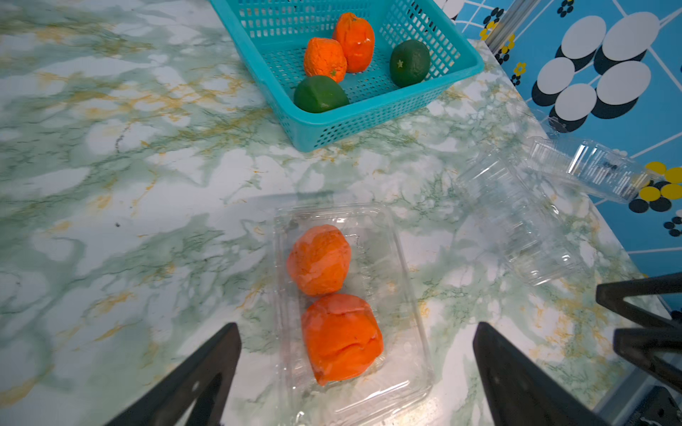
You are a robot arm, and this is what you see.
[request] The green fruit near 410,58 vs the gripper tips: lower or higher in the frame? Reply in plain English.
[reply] In the frame, the green fruit near 410,58 appears higher than the gripper tips.
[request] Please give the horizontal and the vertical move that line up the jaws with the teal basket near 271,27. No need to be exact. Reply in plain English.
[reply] Move the gripper 5 inches to the left and 6 inches up.
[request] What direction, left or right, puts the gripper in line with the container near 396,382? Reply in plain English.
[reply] Confirmed: right.
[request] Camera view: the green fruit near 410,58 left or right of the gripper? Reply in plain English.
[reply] Pretty sure it's right.
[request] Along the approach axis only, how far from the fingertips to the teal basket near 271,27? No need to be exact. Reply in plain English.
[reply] 15 inches or so.
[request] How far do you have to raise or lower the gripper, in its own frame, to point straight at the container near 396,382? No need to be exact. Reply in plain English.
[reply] Should be 7 inches down.
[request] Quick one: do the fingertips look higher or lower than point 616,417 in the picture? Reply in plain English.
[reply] In the picture, the fingertips appear higher than point 616,417.
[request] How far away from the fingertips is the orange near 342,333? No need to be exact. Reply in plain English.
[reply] The gap is 5 inches.
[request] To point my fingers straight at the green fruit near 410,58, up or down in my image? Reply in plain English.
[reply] Up, in the camera frame.
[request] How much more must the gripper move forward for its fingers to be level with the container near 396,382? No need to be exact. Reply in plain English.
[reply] Around 3 inches to go.
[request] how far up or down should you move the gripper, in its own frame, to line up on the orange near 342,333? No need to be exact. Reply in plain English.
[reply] The up/down move of the end effector in its own frame that lines it up with the orange near 342,333 is 4 inches down.
